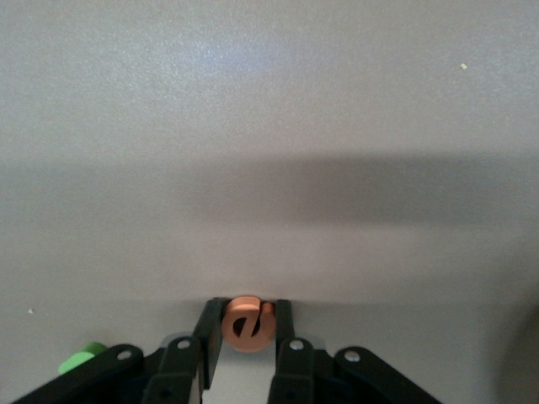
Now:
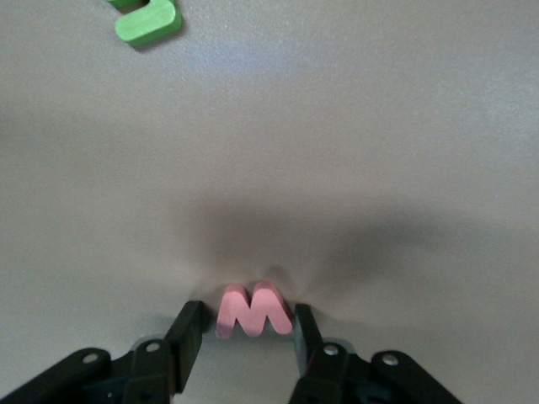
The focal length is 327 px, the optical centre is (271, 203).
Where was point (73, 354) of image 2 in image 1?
on the gripper
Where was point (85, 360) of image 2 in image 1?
on the gripper
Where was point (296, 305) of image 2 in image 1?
on the gripper
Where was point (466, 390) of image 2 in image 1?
out of view
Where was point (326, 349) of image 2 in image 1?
on the gripper
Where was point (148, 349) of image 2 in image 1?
on the gripper
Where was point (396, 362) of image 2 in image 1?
on the gripper
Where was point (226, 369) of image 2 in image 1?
out of view
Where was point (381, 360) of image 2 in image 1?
on the gripper
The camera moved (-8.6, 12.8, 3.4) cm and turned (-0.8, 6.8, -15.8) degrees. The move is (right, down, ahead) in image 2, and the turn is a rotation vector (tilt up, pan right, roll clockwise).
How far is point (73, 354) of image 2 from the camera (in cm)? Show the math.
Match in image 1: it moves with the camera, so can't triangulate
Estimated depth ≈ 11.0 cm
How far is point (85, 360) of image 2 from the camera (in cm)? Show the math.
Match in image 1: it moves with the camera, so can't triangulate
Estimated depth ≈ 10.6 cm
